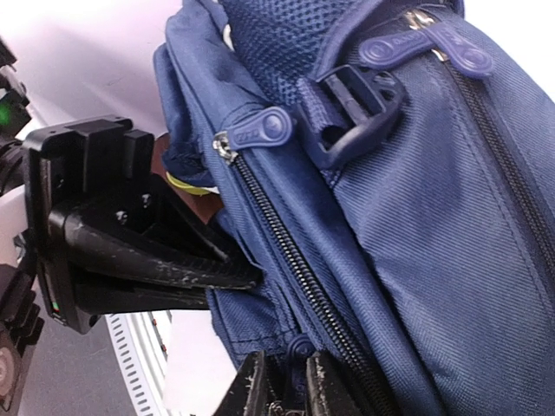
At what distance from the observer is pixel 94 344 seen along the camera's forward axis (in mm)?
367

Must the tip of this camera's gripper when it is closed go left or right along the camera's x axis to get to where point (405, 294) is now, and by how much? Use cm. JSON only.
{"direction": "right", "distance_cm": 3.6}

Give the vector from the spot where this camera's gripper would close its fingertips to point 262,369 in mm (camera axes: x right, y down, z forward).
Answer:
(-8, -5, -12)

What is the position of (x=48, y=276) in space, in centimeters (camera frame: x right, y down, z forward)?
(-11.0, 3.3, 10.5)

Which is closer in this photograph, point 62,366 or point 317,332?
point 317,332

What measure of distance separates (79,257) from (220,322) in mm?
63

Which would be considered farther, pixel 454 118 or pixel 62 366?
pixel 62 366

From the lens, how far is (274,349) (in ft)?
0.33

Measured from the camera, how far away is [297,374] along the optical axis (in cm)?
9.5

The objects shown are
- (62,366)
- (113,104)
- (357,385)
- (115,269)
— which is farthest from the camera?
(113,104)

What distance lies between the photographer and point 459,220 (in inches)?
3.25

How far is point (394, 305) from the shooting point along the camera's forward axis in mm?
85

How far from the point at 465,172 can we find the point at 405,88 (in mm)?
35

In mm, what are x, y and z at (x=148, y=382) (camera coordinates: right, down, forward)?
(-183, 243, 326)

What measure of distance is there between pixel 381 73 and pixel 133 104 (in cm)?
61.4

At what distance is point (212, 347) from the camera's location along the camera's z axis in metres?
0.31

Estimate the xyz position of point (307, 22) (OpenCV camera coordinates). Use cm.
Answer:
(1.0, -6.9, 9.5)

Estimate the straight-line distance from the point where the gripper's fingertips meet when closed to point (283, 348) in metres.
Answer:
0.008

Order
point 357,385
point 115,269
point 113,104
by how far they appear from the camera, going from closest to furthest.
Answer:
point 357,385
point 115,269
point 113,104

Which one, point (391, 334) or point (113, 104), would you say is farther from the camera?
point (113, 104)

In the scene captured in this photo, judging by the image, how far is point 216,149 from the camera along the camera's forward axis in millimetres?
117

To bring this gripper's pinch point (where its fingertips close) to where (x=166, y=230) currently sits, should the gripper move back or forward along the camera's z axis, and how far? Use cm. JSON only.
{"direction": "forward", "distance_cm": 5.0}

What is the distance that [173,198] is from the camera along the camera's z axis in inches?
5.60

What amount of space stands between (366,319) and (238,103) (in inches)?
3.78

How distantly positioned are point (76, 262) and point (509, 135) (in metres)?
0.17

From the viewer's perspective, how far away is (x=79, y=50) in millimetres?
422

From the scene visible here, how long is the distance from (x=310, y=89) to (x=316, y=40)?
22 millimetres
